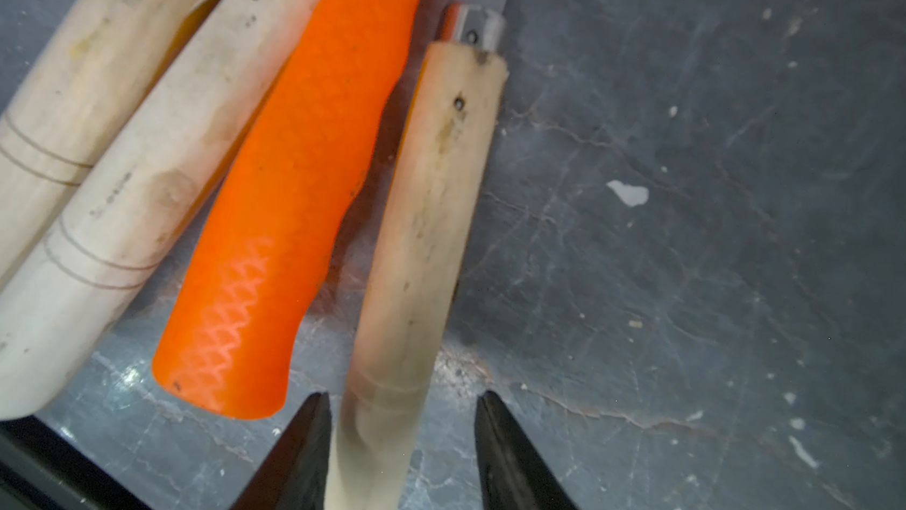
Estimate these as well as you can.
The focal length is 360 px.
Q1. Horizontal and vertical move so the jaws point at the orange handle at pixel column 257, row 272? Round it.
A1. Left 3 cm, up 4 cm.

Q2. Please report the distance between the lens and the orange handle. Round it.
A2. About 8 cm.

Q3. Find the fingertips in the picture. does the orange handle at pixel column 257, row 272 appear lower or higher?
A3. Higher.

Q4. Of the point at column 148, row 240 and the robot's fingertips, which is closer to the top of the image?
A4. The point at column 148, row 240.

